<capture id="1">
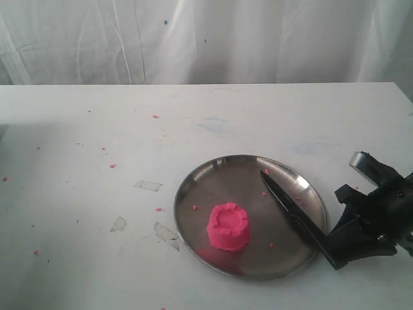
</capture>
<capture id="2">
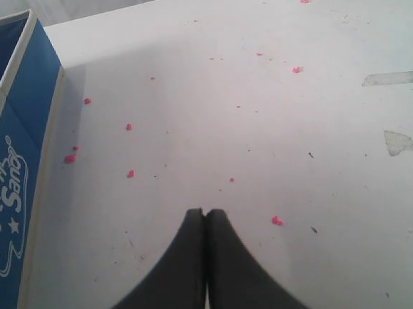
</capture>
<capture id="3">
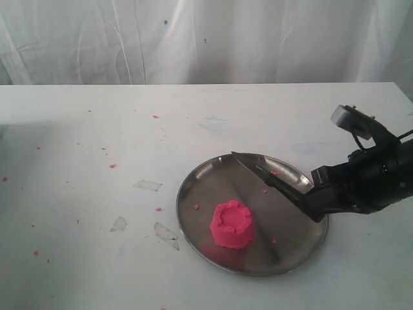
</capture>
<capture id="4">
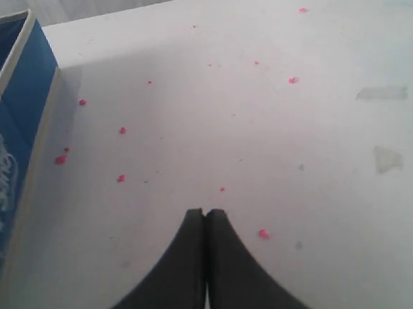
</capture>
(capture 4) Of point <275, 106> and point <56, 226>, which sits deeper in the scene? Point <275, 106>
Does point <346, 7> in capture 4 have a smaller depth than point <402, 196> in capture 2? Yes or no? No
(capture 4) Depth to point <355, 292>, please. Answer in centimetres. 22.5 cm
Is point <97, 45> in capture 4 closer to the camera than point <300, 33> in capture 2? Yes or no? No
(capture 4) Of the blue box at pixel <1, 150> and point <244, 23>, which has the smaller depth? The blue box at pixel <1, 150>
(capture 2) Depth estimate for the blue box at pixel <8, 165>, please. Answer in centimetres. 25.0 cm
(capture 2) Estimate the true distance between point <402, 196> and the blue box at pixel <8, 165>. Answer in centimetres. 28.0 cm
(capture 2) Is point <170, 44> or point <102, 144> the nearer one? Point <102, 144>
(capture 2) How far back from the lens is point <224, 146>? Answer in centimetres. 31.9 cm
